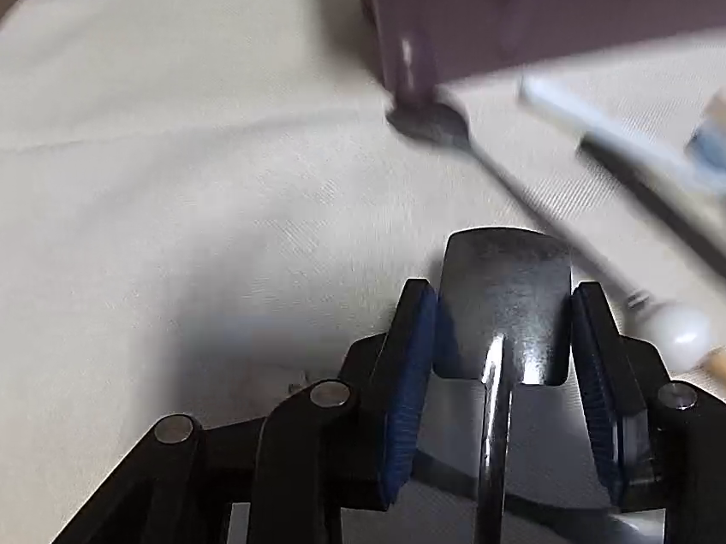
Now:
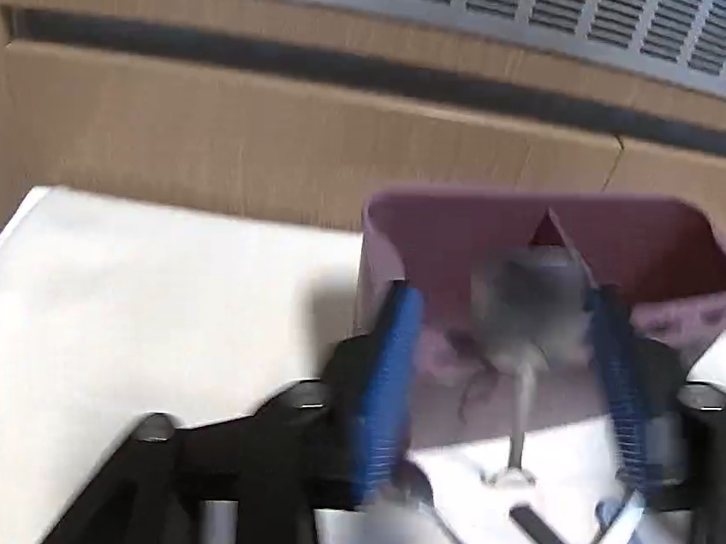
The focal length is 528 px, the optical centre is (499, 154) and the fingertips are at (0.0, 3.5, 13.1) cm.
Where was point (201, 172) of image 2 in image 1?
out of view
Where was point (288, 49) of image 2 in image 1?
out of view
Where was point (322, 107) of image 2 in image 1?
out of view
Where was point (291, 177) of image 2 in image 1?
out of view
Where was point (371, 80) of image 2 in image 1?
out of view
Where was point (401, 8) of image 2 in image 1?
out of view
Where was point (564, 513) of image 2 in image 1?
[650, 146]
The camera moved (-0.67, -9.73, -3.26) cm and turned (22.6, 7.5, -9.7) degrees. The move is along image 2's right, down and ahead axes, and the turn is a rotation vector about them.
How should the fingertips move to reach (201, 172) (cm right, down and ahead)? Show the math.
Same point in image 1: out of view, so can't triangulate
Depth by eye ≈ 30.9 cm
Right of the camera ≈ -19.7 cm
Down from the camera ≈ 1.2 cm
From the fingertips = (right, down, depth) − fingertips = (-19.7, 1.2, 30.9) − (0.0, 3.5, 13.1) = (-19.7, -2.3, 17.8) cm
Would the fingertips close on that exact spot? no
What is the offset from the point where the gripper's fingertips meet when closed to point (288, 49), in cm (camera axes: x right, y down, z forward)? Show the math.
Same point in image 1: out of view, so can't triangulate
Depth by eye ≈ 28.5 cm
Right of the camera ≈ -12.2 cm
Down from the camera ≈ -6.1 cm
From the fingertips = (right, down, depth) − fingertips = (-12.2, -6.1, 28.5) − (0.0, 3.5, 13.1) = (-12.2, -9.6, 15.4) cm
Would the fingertips close on that exact spot? no
